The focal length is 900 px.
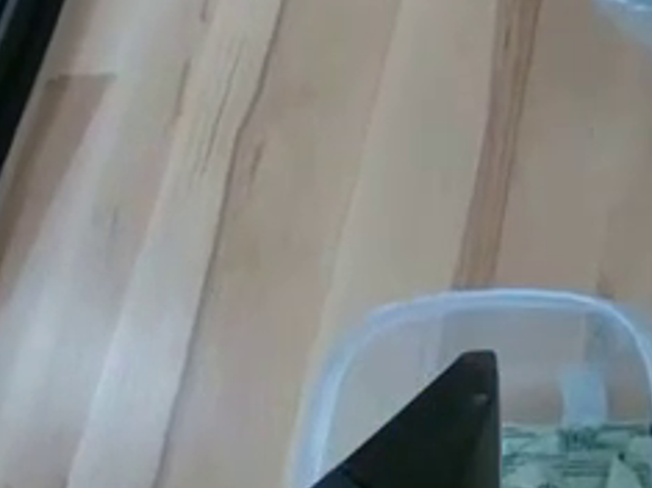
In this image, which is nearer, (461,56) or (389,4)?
(461,56)

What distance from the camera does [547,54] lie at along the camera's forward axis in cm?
26.6

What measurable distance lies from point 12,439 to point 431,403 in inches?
11.35

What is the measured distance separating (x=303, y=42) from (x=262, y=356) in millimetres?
114

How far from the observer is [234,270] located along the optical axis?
0.312 m

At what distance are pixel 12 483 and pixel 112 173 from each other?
0.117 meters

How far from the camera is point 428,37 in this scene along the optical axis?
296mm

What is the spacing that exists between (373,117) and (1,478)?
183mm

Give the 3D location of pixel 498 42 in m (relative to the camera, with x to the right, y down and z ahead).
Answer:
(0.054, -0.064, 0.278)

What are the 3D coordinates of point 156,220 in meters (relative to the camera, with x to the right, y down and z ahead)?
(-0.058, -0.009, 0.342)

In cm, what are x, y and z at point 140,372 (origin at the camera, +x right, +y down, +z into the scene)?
(-6.0, 4.3, 32.2)

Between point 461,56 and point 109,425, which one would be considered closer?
point 461,56

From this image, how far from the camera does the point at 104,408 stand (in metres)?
0.326

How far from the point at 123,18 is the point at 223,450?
197mm

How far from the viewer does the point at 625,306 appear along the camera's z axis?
226 mm

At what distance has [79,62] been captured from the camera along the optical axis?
0.403 meters

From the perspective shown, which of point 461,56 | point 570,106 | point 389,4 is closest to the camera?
point 570,106

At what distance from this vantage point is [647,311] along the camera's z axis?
0.727ft

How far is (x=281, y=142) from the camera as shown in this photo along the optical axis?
1.046ft

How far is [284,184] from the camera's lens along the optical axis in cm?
31.1

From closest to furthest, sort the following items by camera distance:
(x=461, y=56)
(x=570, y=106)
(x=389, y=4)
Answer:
(x=570, y=106) → (x=461, y=56) → (x=389, y=4)

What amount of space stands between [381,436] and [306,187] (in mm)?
227
